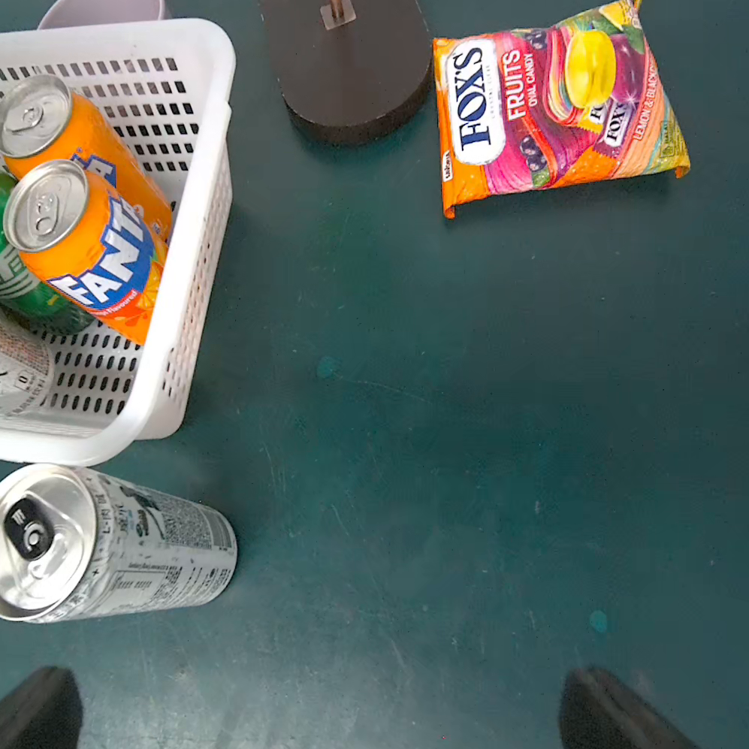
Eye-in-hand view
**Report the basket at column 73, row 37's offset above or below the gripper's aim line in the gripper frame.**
Shift 14.7 cm up.

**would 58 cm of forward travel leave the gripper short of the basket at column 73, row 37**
no

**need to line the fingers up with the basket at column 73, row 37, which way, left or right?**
Hmm, left.

